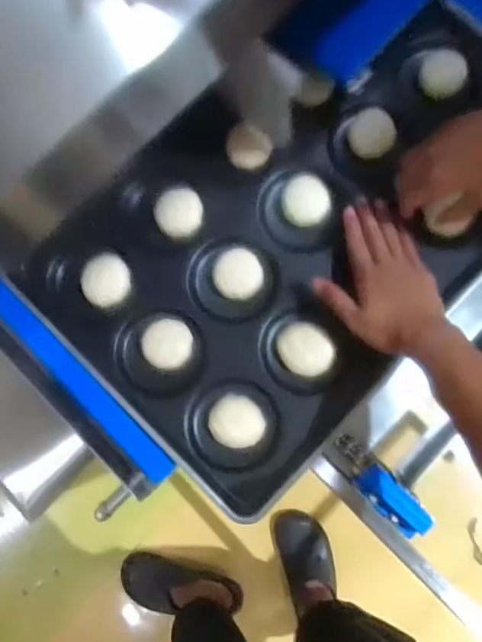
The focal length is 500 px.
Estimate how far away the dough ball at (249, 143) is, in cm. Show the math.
Opposite edges: (247, 123), (247, 171)
Real size ≈ 5.6 cm
Size in pixels = 171 - 123 = 48 px
Depth = focal length * real size / size in pixels = 500 * 5.6 / 48 = 58.3 cm
